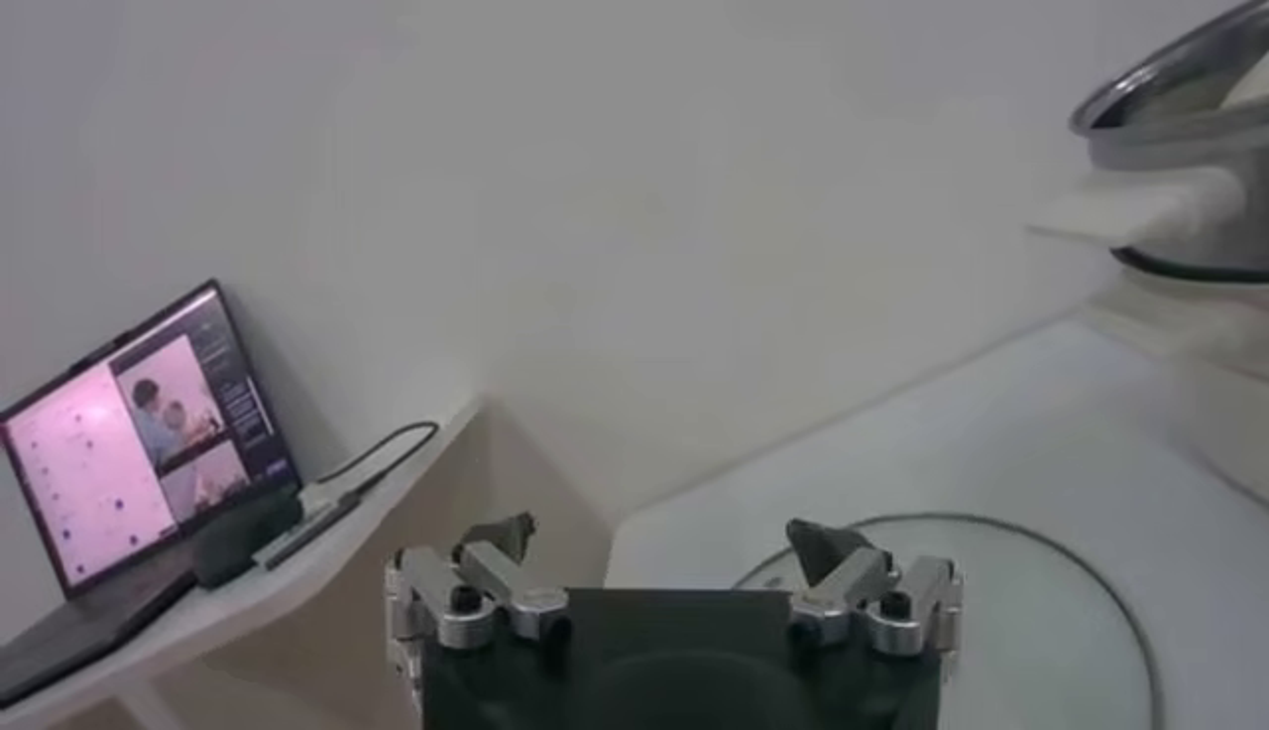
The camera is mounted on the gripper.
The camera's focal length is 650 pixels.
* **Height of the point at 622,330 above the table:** 18.6 centimeters
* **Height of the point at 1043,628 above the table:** 0.0 centimeters
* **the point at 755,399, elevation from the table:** 5.6 centimeters
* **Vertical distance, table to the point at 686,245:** 23.0 centimeters
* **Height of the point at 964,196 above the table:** 14.8 centimeters
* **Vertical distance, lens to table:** 31.6 centimeters
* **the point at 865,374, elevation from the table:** 3.1 centimeters
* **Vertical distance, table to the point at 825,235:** 17.5 centimeters
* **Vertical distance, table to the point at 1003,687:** 0.0 centimeters
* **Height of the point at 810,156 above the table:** 24.8 centimeters
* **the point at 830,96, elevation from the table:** 28.6 centimeters
